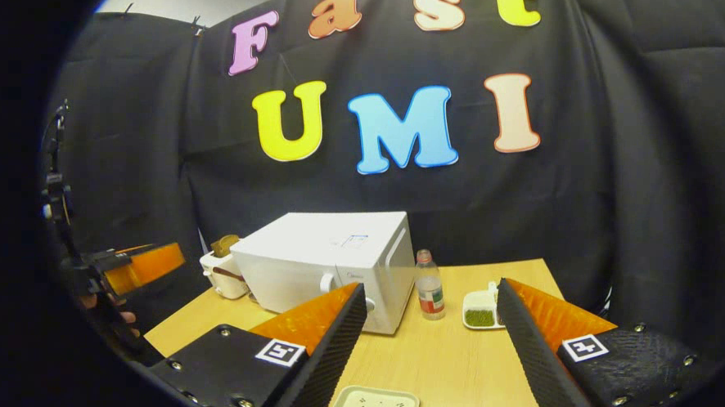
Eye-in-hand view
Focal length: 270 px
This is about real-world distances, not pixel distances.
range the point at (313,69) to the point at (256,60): 0.305 meters
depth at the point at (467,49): 0.653 meters
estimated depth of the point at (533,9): 0.515 meters
